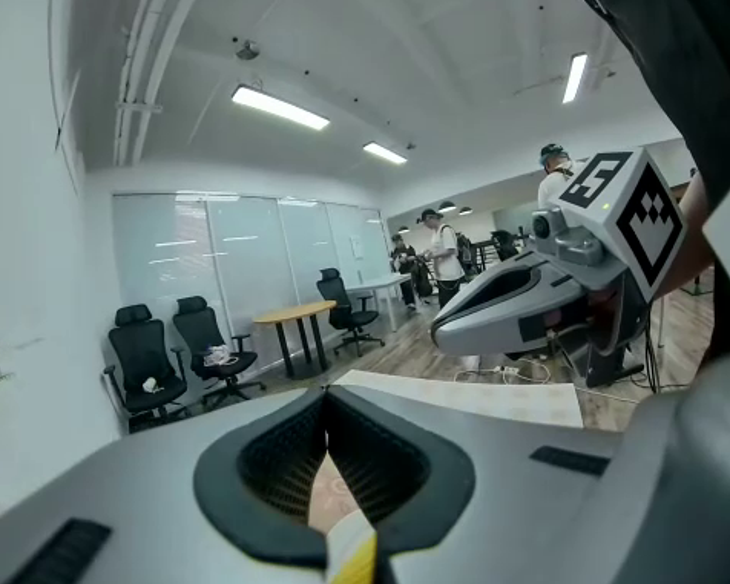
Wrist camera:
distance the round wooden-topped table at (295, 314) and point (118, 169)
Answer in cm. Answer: Approx. 246.8 centimeters
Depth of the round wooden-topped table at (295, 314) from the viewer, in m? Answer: Approx. 2.334 meters
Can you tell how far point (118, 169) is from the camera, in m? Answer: Approx. 1.309 meters
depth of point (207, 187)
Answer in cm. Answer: Approx. 217.5 centimeters
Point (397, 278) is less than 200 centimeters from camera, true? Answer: No
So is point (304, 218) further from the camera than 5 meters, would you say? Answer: No
